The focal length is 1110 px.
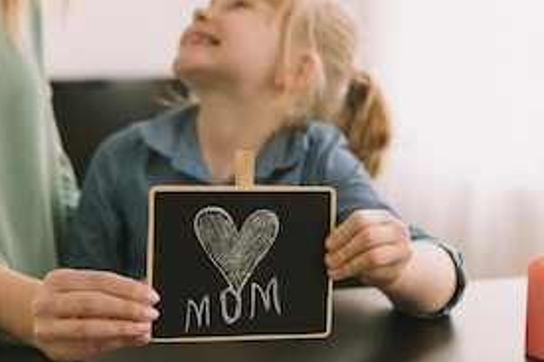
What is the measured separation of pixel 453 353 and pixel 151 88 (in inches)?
80.1

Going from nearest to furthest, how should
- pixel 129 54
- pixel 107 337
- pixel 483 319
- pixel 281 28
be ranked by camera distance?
pixel 107 337 → pixel 483 319 → pixel 281 28 → pixel 129 54

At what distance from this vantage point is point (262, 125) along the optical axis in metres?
1.77

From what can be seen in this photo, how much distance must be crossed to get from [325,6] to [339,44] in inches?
2.6

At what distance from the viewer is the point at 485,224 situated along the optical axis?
3.24 metres

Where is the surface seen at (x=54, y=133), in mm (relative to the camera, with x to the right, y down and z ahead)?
(-333, -73, 1689)

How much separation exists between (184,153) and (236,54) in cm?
17

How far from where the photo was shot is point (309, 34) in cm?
181

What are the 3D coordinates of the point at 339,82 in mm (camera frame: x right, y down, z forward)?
(110, -163, 1869)

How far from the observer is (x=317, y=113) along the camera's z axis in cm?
185

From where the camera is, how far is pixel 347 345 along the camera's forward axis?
1064 mm

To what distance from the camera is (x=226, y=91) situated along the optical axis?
1768 millimetres

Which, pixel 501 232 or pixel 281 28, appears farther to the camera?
pixel 501 232

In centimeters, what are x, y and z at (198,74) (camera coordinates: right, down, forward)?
(-11, -17, 173)

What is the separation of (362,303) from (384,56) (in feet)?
7.13

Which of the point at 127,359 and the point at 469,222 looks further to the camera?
the point at 469,222

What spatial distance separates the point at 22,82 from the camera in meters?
1.50

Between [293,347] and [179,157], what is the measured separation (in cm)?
75

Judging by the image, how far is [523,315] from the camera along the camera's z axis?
1243 mm

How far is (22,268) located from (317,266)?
671 millimetres

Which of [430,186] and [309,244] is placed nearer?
[309,244]

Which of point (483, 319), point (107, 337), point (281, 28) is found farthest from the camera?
point (281, 28)

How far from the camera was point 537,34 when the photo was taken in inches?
121
